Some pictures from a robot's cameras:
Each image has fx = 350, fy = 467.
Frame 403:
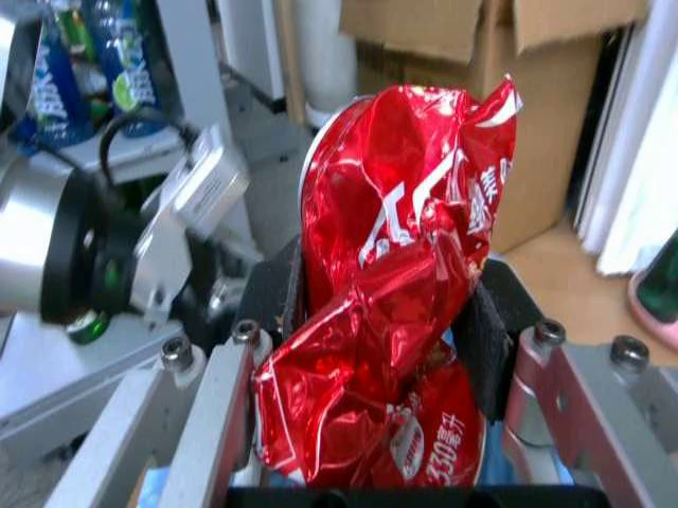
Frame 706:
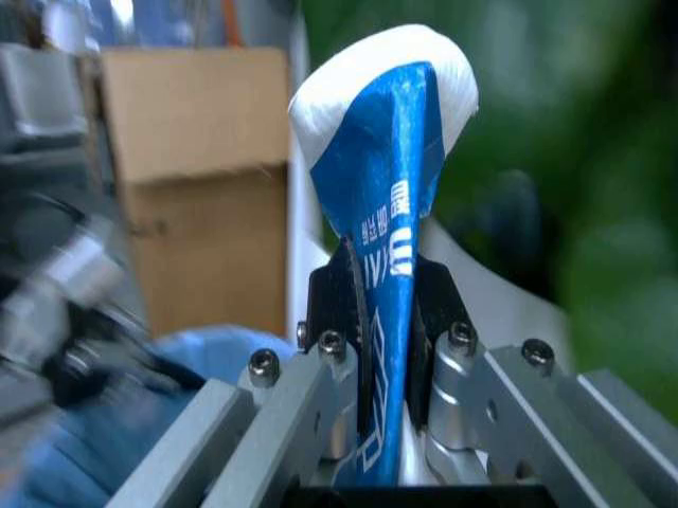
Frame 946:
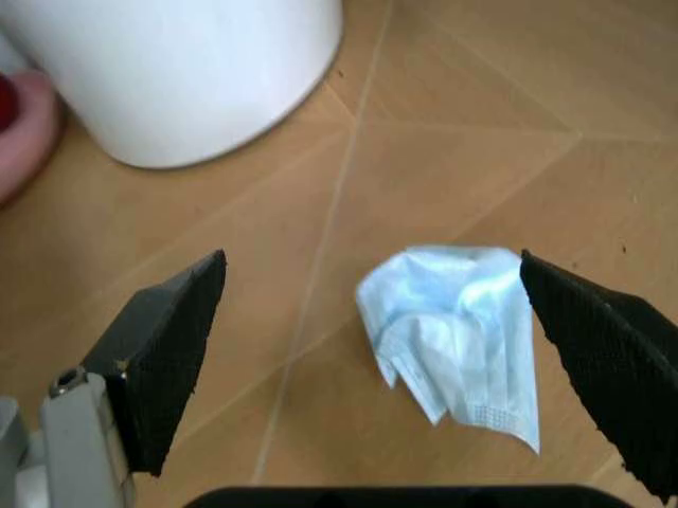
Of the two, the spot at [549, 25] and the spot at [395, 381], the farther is the spot at [549, 25].
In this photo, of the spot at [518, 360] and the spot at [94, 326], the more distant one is the spot at [94, 326].
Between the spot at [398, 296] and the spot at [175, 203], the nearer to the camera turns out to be the spot at [398, 296].
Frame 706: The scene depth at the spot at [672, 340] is 19 cm.
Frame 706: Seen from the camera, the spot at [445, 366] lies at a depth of 9 cm.
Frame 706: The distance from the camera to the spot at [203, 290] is 79 cm.
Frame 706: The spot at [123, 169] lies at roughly 58 cm from the camera.
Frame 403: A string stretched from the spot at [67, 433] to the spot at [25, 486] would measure 9 cm.
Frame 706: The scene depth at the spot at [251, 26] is 90 cm.
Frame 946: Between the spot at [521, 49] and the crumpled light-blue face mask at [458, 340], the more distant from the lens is the spot at [521, 49].
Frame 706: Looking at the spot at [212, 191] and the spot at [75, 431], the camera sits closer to the spot at [75, 431].
